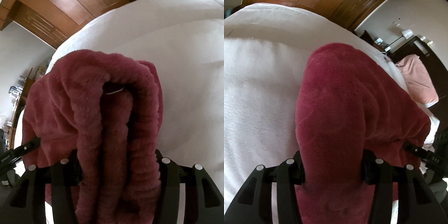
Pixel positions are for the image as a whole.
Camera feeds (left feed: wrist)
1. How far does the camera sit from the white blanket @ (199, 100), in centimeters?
15.2
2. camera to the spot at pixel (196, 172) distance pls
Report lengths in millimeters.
58
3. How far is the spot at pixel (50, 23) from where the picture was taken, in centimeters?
177.1
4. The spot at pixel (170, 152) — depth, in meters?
0.160
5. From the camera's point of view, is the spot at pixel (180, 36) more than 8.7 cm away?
yes
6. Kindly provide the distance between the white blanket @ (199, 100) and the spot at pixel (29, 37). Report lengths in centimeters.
412.6
